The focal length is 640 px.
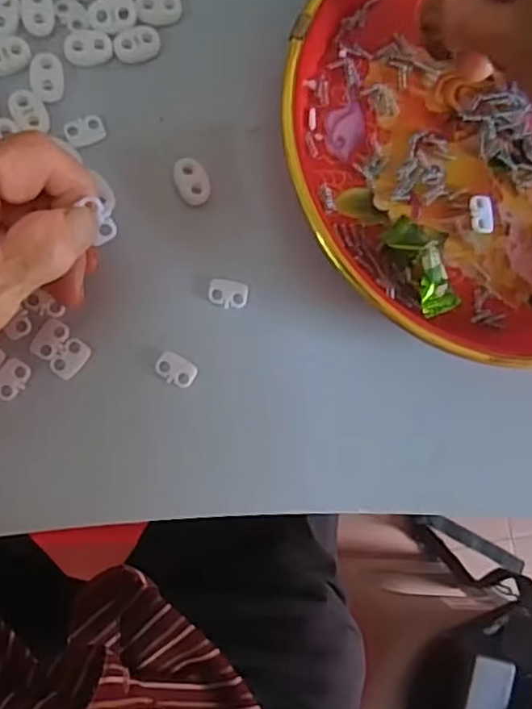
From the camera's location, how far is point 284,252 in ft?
1.014

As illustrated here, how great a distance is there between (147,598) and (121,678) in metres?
0.091

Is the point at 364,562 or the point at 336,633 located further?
the point at 364,562

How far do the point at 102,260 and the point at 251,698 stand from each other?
28.9 cm

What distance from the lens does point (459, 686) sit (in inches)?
26.76

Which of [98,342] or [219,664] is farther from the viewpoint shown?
[219,664]

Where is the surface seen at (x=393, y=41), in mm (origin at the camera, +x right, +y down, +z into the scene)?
(61, -153, 331)

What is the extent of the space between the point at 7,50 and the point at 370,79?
6.75 inches

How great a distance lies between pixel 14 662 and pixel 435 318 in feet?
0.999

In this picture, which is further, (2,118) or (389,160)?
(389,160)

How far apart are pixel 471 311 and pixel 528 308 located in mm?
31

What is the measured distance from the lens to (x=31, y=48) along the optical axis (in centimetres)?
29.1

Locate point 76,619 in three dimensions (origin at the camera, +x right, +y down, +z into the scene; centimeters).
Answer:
(-12.1, 16.9, 39.5)

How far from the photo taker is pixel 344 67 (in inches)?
12.81

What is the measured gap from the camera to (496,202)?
1.100ft

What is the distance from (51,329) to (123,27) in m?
0.145

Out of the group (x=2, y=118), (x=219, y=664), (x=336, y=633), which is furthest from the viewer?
(x=336, y=633)

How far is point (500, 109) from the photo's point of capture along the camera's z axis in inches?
13.38

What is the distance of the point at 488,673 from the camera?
68.3 centimetres

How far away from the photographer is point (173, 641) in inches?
15.70

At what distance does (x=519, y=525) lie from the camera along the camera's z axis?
1101 mm

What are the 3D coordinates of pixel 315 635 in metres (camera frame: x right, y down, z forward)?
(0.034, 0.197, 0.449)

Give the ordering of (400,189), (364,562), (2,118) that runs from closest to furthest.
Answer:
(2,118) → (400,189) → (364,562)
